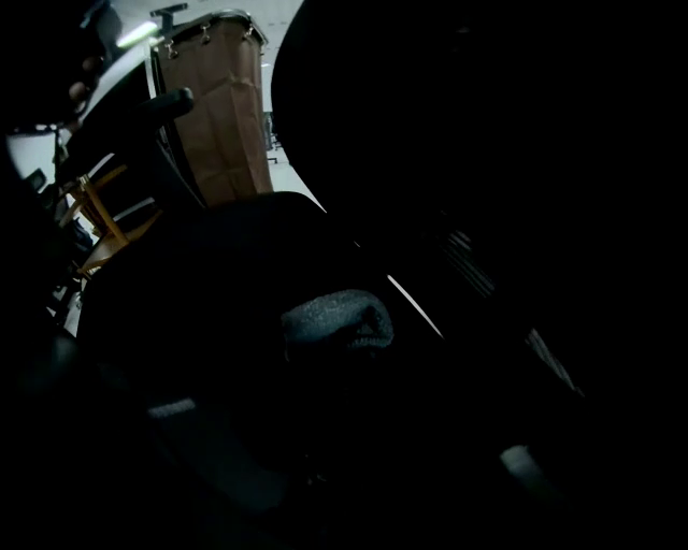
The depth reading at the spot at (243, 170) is 52.3 centimeters.
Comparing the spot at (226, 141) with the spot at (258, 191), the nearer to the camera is the spot at (226, 141).
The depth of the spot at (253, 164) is 54.4 centimeters.
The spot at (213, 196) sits 54.9 centimeters from the camera.
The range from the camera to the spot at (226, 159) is 47.1 centimeters.
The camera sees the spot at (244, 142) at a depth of 45.2 centimeters.
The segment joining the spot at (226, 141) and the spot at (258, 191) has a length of 24.6 centimeters.
